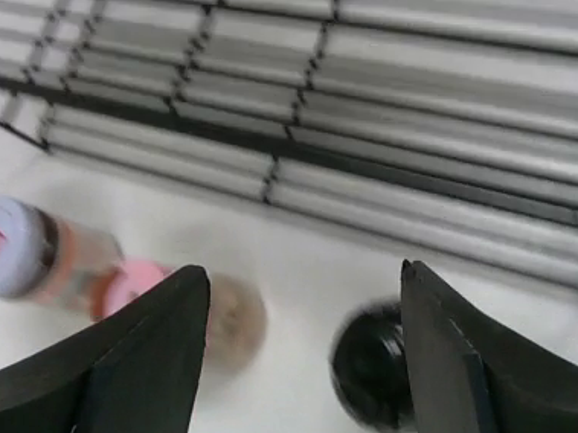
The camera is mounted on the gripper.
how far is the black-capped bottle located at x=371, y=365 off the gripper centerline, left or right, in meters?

Right: 0.024m

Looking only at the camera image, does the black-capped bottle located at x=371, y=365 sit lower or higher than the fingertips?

Lower

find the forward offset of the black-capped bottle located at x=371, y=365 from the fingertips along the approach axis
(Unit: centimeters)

2.3cm

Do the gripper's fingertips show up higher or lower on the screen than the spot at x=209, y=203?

Lower

